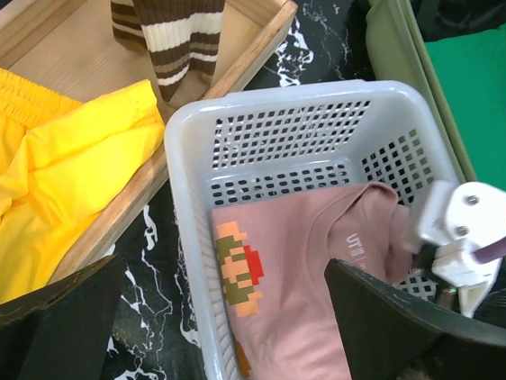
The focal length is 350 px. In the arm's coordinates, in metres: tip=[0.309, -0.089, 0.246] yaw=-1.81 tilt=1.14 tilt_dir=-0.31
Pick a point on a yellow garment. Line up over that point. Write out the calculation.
Yellow garment: pixel (35, 161)
Going straight down, the gripper lands at: (203, 287)
Error right in the picture ≈ -0.148 m
Error up in the picture ≈ 0.105 m
Picture right, in the arm's axes = (cos(yaw), sin(yaw)) = (cos(-1.81), sin(-1.81)) = (-0.237, -0.972)
Picture up, in the arm's axes = (-sin(yaw), cos(yaw)) = (0.972, -0.237)
Move = error right × picture right + error up × picture up = -0.148 × (-0.237, -0.972) + 0.105 × (0.972, -0.237) = (0.137, 0.119) m
Goal = tip + move = (0.309, -0.089) + (0.137, 0.119) = (0.446, 0.030) m
Distance to move = √(0.137² + 0.119²) = 0.181 m
Lined up before the move (within 0.02 m)? 0.181 ≥ 0.02, so no
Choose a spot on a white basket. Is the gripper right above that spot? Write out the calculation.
White basket: pixel (257, 144)
Going straight down, the gripper lands at: (203, 287)
Error right in the picture ≈ 0.053 m
Error up in the picture ≈ 0.148 m
Picture right, in the arm's axes = (cos(yaw), sin(yaw)) = (cos(-1.81), sin(-1.81)) = (-0.237, -0.972)
Picture up, in the arm's axes = (-sin(yaw), cos(yaw)) = (0.972, -0.237)
Move = error right × picture right + error up × picture up = 0.053 × (-0.237, -0.972) + 0.148 × (0.972, -0.237) = (0.131, -0.087) m
Goal = tip + move = (0.309, -0.089) + (0.131, -0.087) = (0.440, -0.176) m
Distance to move = √(0.131² + (-0.087)²) = 0.157 m
Lined up (within 0.02 m)? 0.157 ≥ 0.02, so no
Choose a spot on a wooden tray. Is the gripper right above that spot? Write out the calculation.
Wooden tray: pixel (55, 42)
Going straight down, the gripper lands at: (203, 287)
Error right in the picture ≈ -0.179 m
Error up in the picture ≈ 0.287 m
Picture right, in the arm's axes = (cos(yaw), sin(yaw)) = (cos(-1.81), sin(-1.81)) = (-0.237, -0.972)
Picture up, in the arm's axes = (-sin(yaw), cos(yaw)) = (0.972, -0.237)
Move = error right × picture right + error up × picture up = -0.179 × (-0.237, -0.972) + 0.287 × (0.972, -0.237) = (0.321, 0.106) m
Goal = tip + move = (0.309, -0.089) + (0.321, 0.106) = (0.630, 0.017) m
Distance to move = √(0.321² + 0.106²) = 0.338 m
Lined up (within 0.02 m)? 0.338 ≥ 0.02, so no
